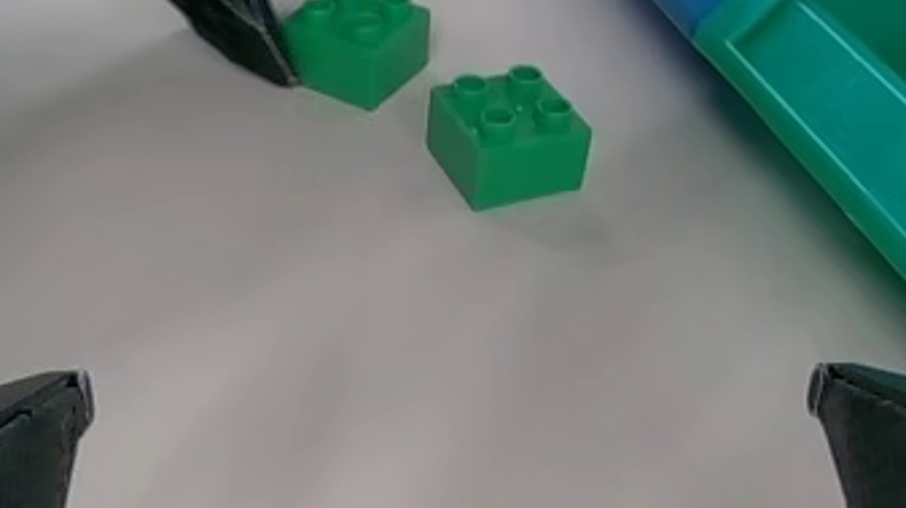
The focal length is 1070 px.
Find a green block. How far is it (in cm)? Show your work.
Position in the image: (509, 138)
Edge pixels: (430, 153), (582, 119)
Size in pixels = √((582 − 430)² + (153 − 119)²) = 156 px
Physical size ≈ 4.0 cm
Distance from the camera = focal length × physical size / size in pixels = 1070 × 4.0 / 156 = 27.4 cm
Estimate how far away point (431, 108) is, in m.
0.275
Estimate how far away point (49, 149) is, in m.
0.275
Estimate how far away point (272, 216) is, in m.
0.260
